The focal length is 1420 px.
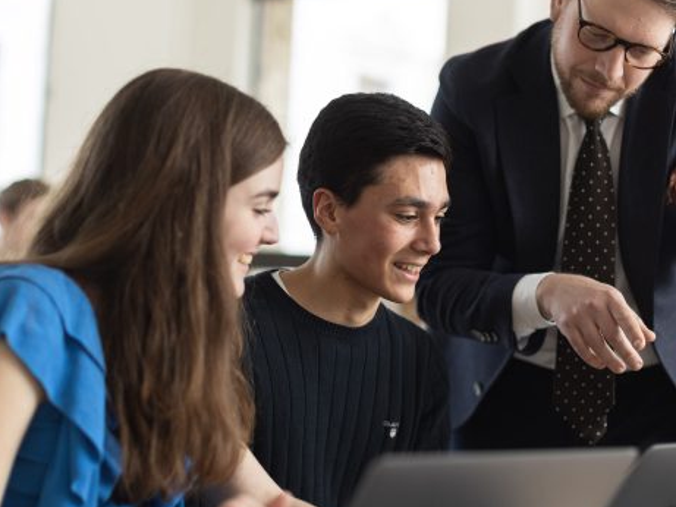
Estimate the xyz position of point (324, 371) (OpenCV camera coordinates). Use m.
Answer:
(-0.02, 0.16, 1.98)

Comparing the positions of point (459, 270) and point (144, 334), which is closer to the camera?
point (144, 334)

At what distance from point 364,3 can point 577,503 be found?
6019 mm

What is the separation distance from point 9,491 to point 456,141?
38.0 inches

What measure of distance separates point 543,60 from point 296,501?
76 cm

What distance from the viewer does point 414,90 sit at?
6.52 m

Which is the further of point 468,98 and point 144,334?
point 468,98

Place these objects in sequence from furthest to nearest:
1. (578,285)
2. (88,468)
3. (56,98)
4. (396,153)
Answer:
(56,98)
(396,153)
(578,285)
(88,468)

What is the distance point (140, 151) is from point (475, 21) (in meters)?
4.45

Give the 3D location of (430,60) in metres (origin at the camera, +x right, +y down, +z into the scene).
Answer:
(0.42, -0.87, 6.38)

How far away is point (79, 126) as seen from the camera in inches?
257

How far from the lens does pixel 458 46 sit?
18.9 feet

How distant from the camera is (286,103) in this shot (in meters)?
6.63

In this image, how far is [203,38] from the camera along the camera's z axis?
262 inches

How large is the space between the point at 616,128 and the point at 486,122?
7.3 inches

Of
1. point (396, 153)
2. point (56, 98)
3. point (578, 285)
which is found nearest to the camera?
point (578, 285)

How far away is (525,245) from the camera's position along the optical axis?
2012 millimetres

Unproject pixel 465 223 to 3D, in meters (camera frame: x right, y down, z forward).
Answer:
(0.19, -0.04, 2.08)

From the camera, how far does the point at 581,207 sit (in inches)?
77.1

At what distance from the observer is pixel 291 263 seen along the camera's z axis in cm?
618

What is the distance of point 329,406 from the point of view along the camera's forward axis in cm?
197

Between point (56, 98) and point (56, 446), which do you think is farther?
point (56, 98)

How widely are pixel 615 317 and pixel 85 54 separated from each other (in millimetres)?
5151
